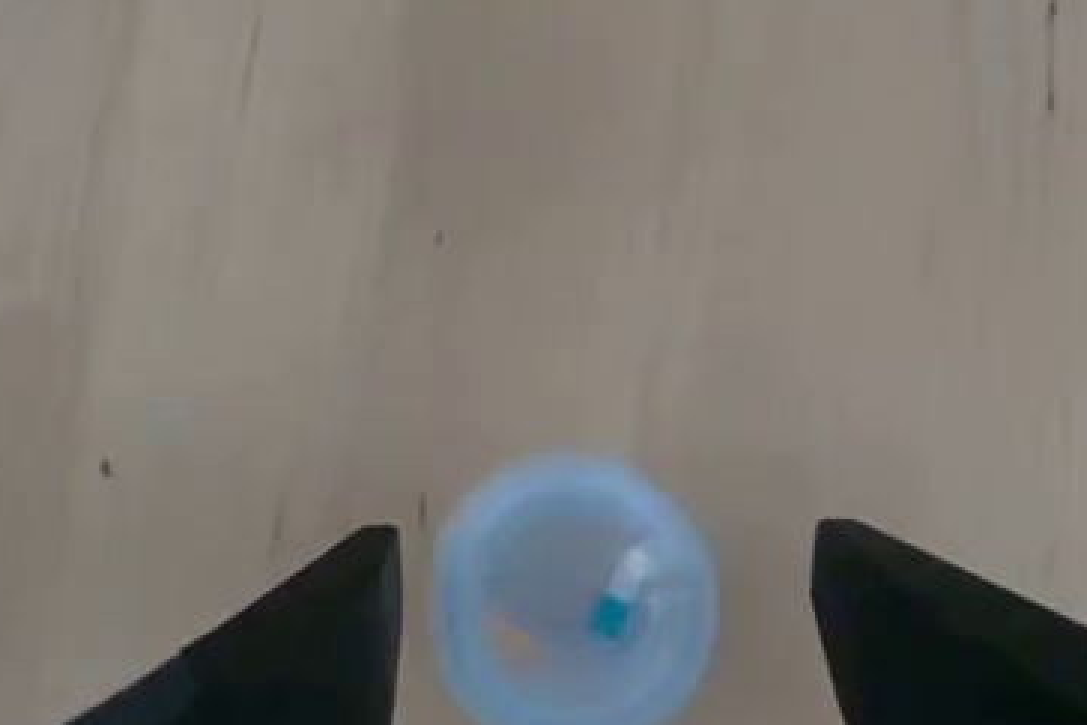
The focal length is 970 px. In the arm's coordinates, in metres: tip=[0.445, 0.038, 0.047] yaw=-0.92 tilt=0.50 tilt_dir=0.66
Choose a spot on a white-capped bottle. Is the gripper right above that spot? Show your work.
White-capped bottle: at (574, 604)
Where the gripper would land: (585, 553)
Error right in the picture ≈ -0.002 m
Error up in the picture ≈ -0.008 m
Picture right, in the arm's axes = (cos(yaw), sin(yaw)) = (cos(-0.92), sin(-0.92)) = (0.606, -0.796)
Picture up, in the arm's axes = (-sin(yaw), cos(yaw)) = (0.796, 0.606)
Move = error right × picture right + error up × picture up = -0.002 × (0.606, -0.796) + (-0.008) × (0.796, 0.606) = (-0.008, -0.003) m
Target = tip + move = (0.445, 0.038) + (-0.008, -0.003) = (0.437, 0.035) m
Length of the move = √((-0.008)² + (-0.003)²) = 0.009 m
Lined up (within 0.02 m)? 0.009 < 0.02, so yes
